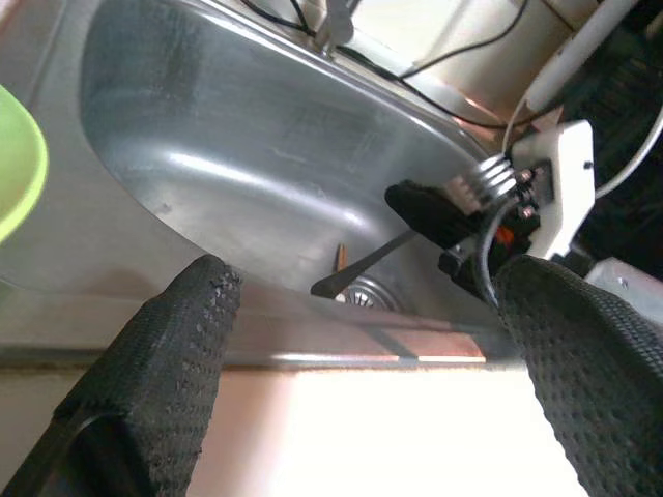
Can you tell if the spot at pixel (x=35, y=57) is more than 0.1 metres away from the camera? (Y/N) Y.
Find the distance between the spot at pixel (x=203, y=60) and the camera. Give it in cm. 40.8 centimetres.
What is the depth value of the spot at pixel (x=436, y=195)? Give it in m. 0.243 metres.
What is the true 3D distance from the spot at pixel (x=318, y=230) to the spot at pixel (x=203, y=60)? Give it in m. 0.252 metres.
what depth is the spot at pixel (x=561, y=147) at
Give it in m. 0.211 metres.
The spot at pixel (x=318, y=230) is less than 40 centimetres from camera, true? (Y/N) N.
